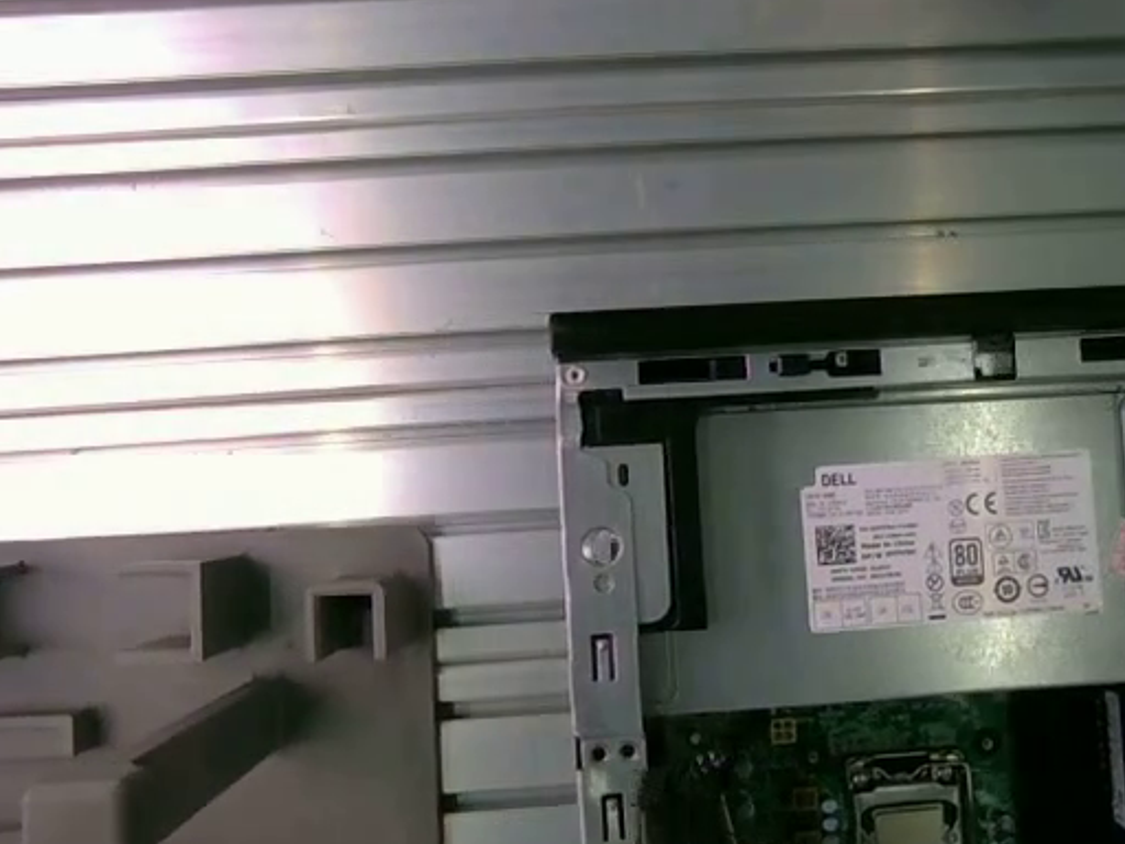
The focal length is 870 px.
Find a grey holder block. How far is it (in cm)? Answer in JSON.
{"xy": [225, 587], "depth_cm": 34.9}
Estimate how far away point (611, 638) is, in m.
0.21
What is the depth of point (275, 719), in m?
0.36
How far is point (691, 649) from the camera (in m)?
0.22
